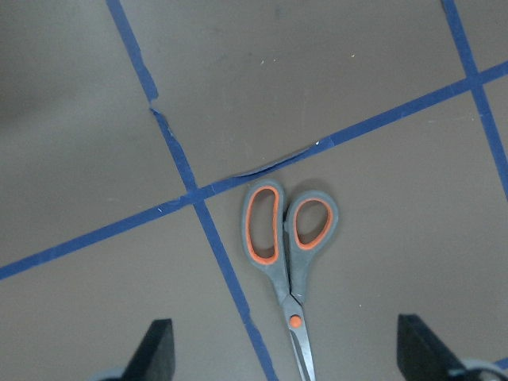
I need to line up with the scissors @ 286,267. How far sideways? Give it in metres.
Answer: 0.013 right
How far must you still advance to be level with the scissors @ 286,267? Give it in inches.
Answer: 5.6
